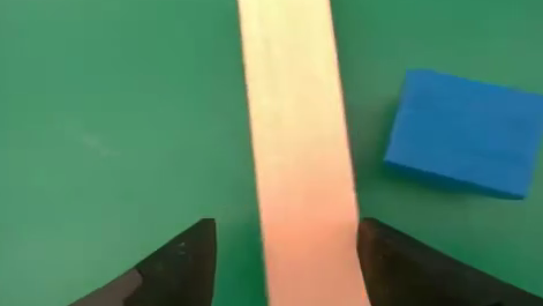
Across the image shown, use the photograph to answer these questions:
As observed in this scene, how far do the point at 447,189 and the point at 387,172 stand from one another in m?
0.020

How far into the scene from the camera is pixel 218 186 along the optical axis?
137 millimetres

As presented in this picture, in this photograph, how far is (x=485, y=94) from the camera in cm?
11.1

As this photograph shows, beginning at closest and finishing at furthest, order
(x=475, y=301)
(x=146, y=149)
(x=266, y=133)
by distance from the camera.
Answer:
(x=475, y=301) → (x=266, y=133) → (x=146, y=149)

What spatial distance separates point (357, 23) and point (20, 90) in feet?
0.453

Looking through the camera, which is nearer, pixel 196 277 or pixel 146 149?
pixel 196 277

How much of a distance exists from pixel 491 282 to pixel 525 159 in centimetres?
5.6

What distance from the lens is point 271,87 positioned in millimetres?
122

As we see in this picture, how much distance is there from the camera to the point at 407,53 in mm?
140

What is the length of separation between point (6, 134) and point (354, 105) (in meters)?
0.139

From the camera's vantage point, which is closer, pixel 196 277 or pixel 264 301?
pixel 196 277

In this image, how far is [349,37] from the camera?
143mm

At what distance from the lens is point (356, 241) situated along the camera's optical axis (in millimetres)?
109

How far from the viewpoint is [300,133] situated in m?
0.119

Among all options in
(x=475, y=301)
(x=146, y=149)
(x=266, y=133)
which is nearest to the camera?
(x=475, y=301)

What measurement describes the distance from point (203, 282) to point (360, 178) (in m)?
0.071

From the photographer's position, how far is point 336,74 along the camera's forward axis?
0.120 m

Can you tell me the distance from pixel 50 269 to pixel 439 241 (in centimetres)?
14.3

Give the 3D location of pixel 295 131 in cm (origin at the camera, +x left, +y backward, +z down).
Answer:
(-0.7, -11.9, -0.7)

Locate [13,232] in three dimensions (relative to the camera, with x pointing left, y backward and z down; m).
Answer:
(0.102, -0.140, 0.031)

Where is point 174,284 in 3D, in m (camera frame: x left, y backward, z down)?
(0.018, -0.067, 0.024)

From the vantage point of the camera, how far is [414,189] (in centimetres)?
13.1

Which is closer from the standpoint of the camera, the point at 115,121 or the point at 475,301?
the point at 475,301
